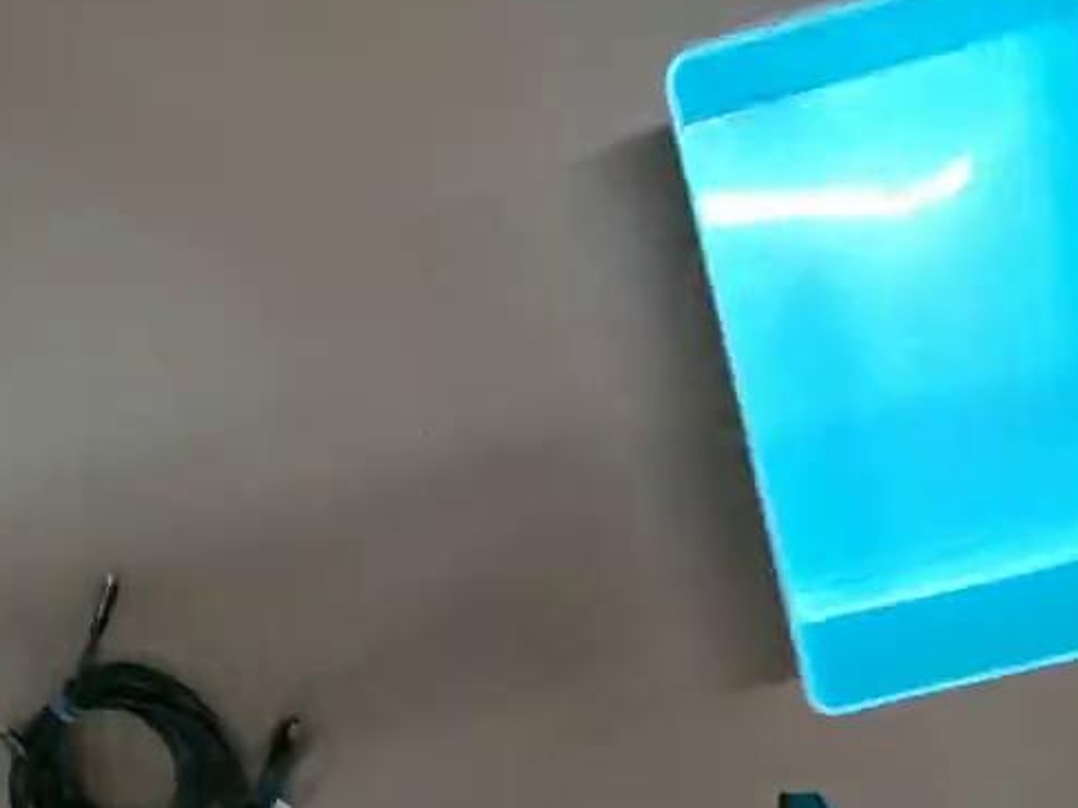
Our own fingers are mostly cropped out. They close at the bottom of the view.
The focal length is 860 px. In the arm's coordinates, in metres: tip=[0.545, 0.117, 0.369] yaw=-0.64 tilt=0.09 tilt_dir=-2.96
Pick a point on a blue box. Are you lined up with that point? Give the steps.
Blue box: at (979, 189)
Where the gripper would land: (607, 482)
Gap right in the image ~ 0.204 m
Gap up in the image ~ 0.163 m
Image right, in the arm's axes = (cos(yaw), sin(yaw)) = (cos(-0.64), sin(-0.64)) = (0.802, -0.597)
Image up, in the arm's axes = (-sin(yaw), cos(yaw)) = (0.597, 0.802)
Move = gap right * image right + gap up * image up = 0.204 * (0.802, -0.597) + 0.163 * (0.597, 0.802) = (0.261, 0.009) m
Target = tip + move = (0.545, 0.117) + (0.261, 0.009) = (0.806, 0.126) m
Distance to move = sqrt(0.261**2 + 0.009**2) = 0.261 m
Lined up (within 0.02 m)? 0.261 >= 0.02, so no
